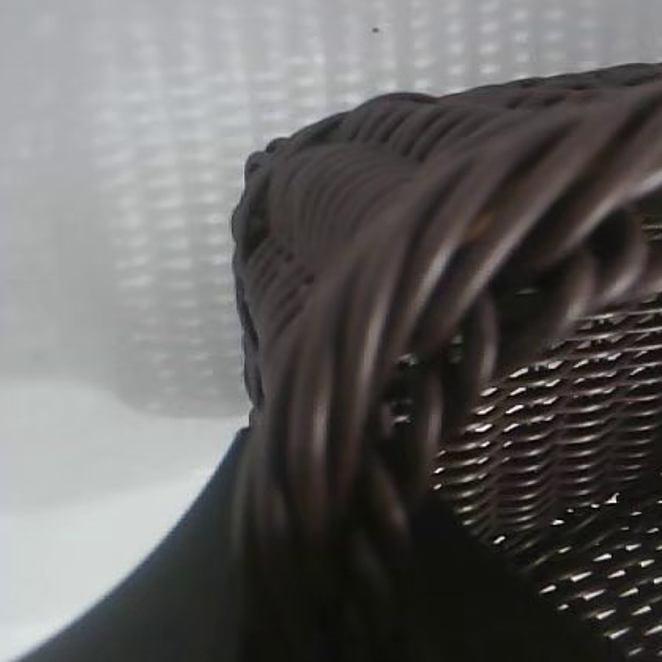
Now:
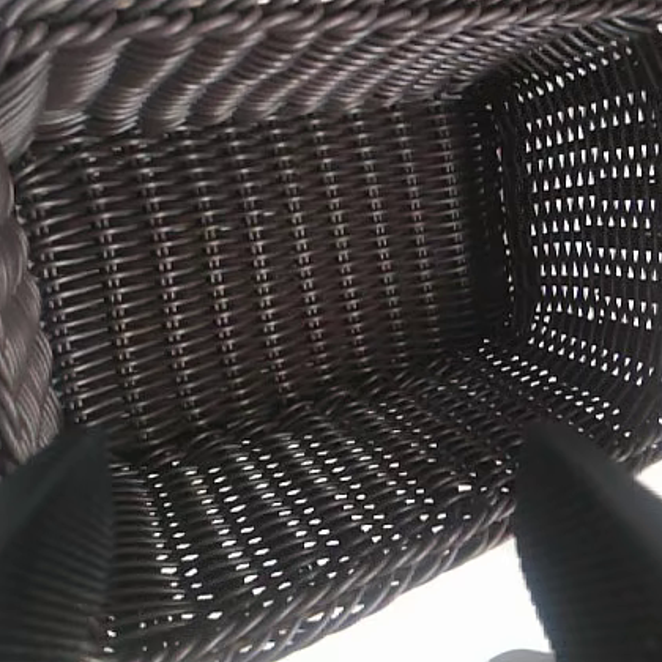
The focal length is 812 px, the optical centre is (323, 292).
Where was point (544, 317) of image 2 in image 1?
out of view
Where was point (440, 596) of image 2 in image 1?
hidden
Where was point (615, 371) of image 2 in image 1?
out of view
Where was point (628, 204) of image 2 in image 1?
out of view
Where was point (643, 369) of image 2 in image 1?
out of view
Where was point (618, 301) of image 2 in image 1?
out of view
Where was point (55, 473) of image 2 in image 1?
on the gripper
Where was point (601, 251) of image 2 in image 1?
out of view
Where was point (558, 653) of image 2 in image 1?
on the gripper
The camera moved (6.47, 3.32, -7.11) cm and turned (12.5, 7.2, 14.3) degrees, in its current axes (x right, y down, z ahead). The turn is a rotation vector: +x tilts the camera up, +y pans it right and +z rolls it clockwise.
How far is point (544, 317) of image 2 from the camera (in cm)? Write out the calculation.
Match in image 1: out of view, so can't triangulate
Depth by eye ≈ 37.0 cm
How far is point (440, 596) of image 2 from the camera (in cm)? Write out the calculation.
Match in image 1: hidden, so can't triangulate
Depth by eye ≈ 39.9 cm
